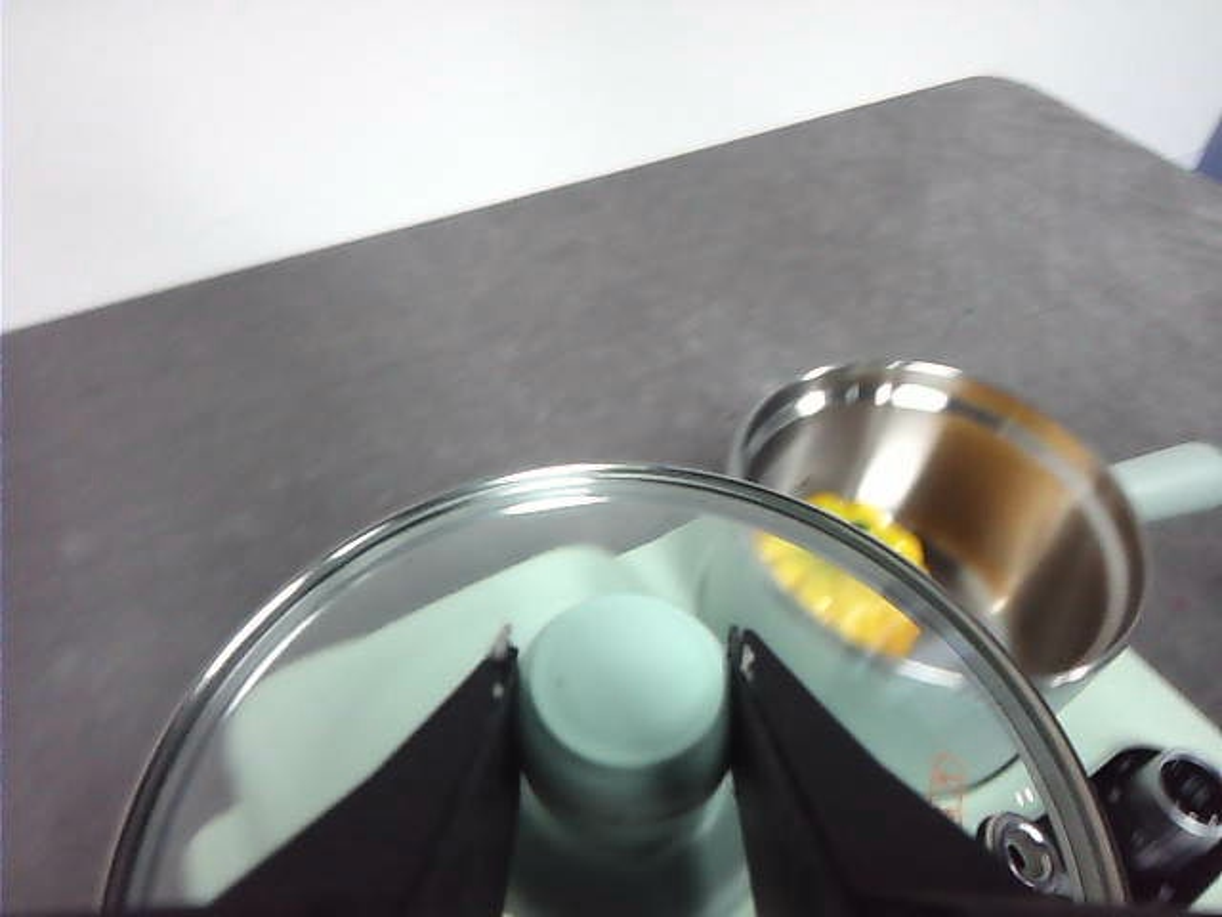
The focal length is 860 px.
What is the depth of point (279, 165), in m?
0.591
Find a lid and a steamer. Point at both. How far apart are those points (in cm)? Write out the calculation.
Lid: pixel (590, 709), depth ≈ 10.6 cm
Steamer: pixel (955, 507), depth ≈ 40.9 cm
Offset in the image plane ≈ 16.0 cm
Depth offset = 40.9 - 10.6 = 30.3 cm
Distance = √(offset in the image plane² + depth offset²) = √(16.0² + 30.3²) = 34.3 cm
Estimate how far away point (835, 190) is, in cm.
76.9
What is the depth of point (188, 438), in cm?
51.1
